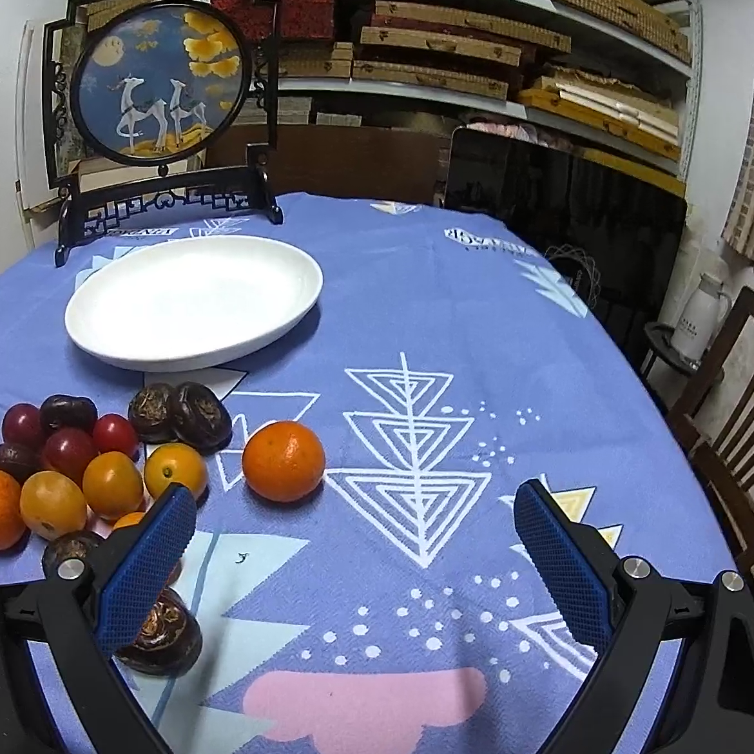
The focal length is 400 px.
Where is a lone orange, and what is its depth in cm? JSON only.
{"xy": [283, 461], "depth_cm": 19.5}
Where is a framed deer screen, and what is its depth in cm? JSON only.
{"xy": [158, 85], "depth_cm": 45.0}
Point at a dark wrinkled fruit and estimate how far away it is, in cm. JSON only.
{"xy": [160, 634], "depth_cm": 11.8}
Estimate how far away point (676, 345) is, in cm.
104.9
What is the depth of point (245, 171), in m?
0.616
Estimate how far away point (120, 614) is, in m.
0.060
